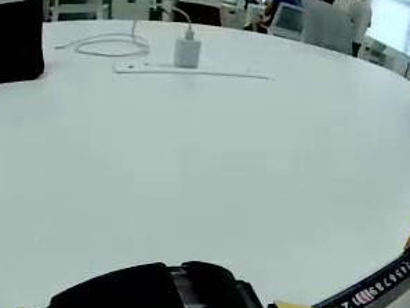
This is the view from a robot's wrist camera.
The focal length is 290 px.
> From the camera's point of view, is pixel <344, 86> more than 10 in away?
Yes.
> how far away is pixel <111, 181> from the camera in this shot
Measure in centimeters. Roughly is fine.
23 cm.
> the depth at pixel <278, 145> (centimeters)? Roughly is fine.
33 cm.
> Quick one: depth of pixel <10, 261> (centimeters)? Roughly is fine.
14 cm.
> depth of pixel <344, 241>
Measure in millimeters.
218 mm.
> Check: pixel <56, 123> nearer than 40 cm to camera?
Yes.
